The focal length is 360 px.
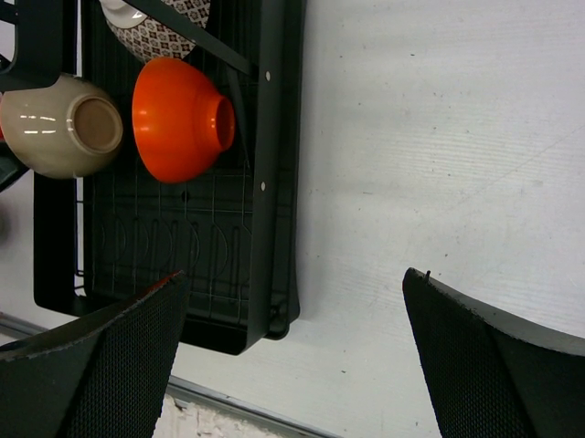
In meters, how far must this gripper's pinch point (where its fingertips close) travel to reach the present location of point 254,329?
0.19

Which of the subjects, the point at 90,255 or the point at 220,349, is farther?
the point at 90,255

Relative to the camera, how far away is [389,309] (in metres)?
0.36

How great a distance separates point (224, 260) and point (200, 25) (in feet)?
0.78

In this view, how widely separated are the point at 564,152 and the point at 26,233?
2.388 feet

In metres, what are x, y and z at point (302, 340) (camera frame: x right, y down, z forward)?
(0.002, 0.130, 0.402)

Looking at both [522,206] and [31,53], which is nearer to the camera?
[31,53]

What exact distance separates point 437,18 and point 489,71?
0.07m

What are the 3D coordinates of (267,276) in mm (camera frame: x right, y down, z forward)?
(-30, 48, 336)

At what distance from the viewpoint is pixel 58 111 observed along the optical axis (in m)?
0.33

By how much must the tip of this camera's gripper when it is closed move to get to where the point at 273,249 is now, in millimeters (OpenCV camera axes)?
(-23, 6, 193)

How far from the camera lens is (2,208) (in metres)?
0.60

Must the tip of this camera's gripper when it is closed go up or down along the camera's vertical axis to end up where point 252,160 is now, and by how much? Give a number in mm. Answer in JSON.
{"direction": "up", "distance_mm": 72}

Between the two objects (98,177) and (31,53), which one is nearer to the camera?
(31,53)

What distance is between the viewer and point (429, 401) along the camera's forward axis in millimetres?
355

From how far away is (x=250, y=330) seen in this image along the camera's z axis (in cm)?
31.4

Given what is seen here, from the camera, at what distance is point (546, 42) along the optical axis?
0.29 metres

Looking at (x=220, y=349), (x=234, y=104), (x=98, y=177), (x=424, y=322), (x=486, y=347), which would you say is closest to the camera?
(x=486, y=347)

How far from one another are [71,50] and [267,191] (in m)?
0.31

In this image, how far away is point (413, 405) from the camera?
1.187 ft

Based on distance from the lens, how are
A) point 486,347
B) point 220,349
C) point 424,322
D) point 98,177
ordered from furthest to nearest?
1. point 98,177
2. point 220,349
3. point 424,322
4. point 486,347

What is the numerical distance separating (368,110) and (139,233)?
0.988 feet

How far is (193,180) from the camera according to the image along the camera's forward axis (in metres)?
0.40

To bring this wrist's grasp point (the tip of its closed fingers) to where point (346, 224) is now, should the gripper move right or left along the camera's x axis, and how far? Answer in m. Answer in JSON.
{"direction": "right", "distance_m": 0.049}

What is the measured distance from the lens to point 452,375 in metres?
0.10

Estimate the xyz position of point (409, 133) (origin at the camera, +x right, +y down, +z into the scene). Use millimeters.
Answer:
(103, -86, 340)

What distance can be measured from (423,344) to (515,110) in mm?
267
